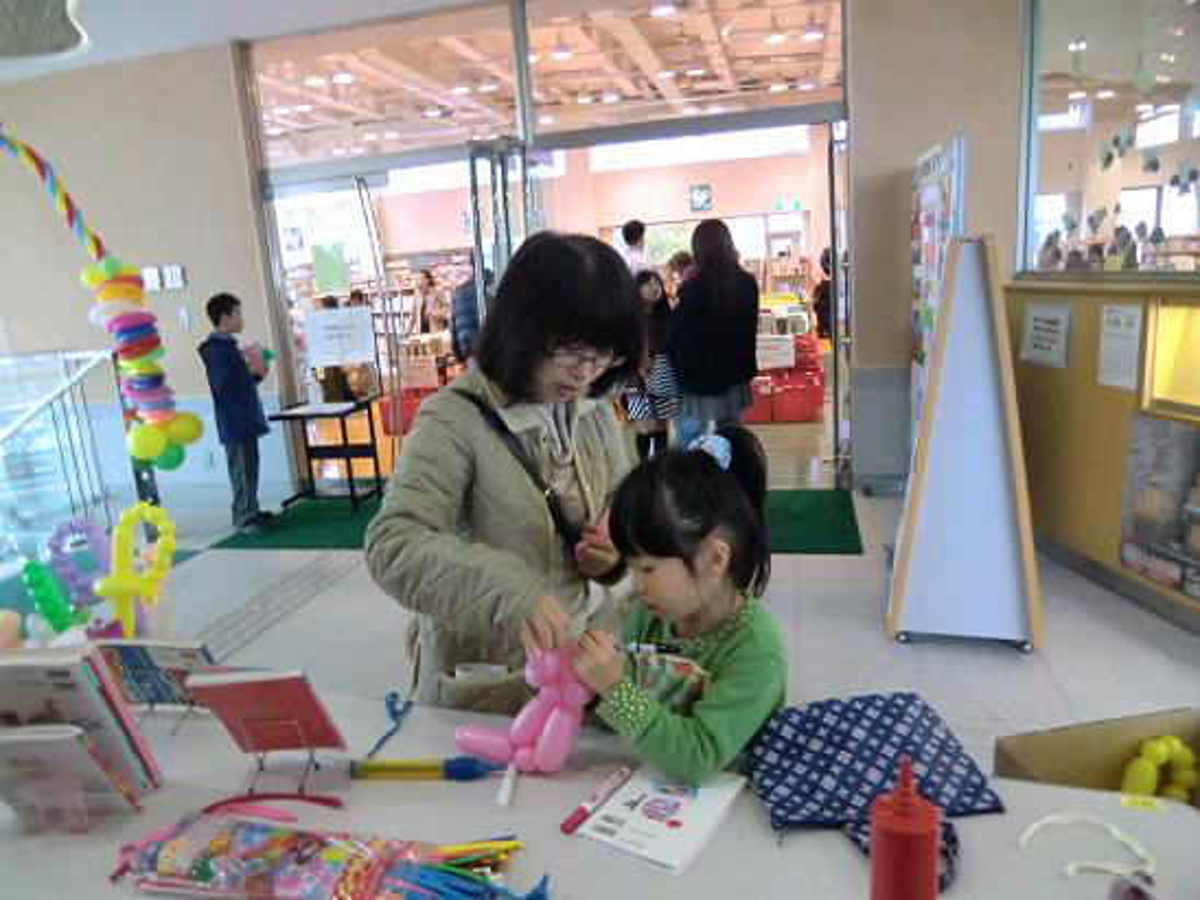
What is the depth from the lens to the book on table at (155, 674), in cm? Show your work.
Opposite edges: (104, 663), (215, 663)
Real span across the line of sight ≈ 18.1 cm
Span in pixels = 215 − 104 = 111 px
Focal length ≈ 860 px
Depth = focal length × real span / span in pixels = 860 × 18.1 / 111 = 140.2 cm
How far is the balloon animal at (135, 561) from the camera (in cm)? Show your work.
Opposite edges: (162, 507), (123, 637)
Real span across the line of sight ≈ 25.7 cm
Span in pixels = √((162 − 123)² + (637 − 507)²) = 136 px
Depth = focal length × real span / span in pixels = 860 × 25.7 / 136 = 162.5 cm
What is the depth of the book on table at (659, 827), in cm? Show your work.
Opposite edges: (574, 834), (744, 779)
Real span across the line of sight ≈ 23.1 cm
Span in pixels = √((744 − 574)² + (834 − 779)²) = 179 px
Depth = focal length × real span / span in pixels = 860 × 23.1 / 179 = 111.0 cm
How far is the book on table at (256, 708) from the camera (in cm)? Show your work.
Opposite edges: (186, 678), (345, 747)
Real span across the line of sight ≈ 24.5 cm
Span in pixels = √((345 − 186)² + (747 − 678)²) = 173 px
Depth = focal length × real span / span in pixels = 860 × 24.5 / 173 = 121.8 cm
